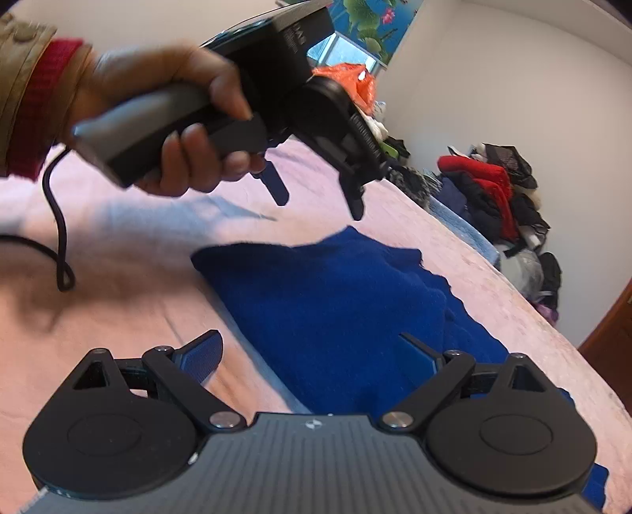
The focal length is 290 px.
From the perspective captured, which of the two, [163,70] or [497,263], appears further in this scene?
[497,263]

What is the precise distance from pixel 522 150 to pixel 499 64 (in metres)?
0.932

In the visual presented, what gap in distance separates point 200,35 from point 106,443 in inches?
87.88

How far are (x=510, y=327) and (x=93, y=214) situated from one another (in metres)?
0.533

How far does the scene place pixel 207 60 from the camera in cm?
12.5

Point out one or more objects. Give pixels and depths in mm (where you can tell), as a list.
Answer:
- black cable (59, 237)
- blanket (118, 308): 141 mm

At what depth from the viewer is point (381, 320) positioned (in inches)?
8.93

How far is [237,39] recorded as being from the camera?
0.131 metres

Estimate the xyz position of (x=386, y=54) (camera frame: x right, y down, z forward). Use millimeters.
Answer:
(680, -1962, 2167)

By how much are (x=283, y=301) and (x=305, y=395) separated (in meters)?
0.071

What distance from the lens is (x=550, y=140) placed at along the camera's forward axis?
163.2 cm

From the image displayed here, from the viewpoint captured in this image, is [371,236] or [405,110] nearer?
[371,236]

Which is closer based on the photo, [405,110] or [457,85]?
[457,85]

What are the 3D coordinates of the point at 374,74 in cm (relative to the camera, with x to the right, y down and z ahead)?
(56.9, -177.5, 228.6)

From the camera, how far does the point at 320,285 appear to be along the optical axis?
0.762ft

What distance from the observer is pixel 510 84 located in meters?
1.810

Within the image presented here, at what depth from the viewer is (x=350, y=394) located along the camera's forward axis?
0.161 metres

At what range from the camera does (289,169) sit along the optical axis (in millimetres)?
477
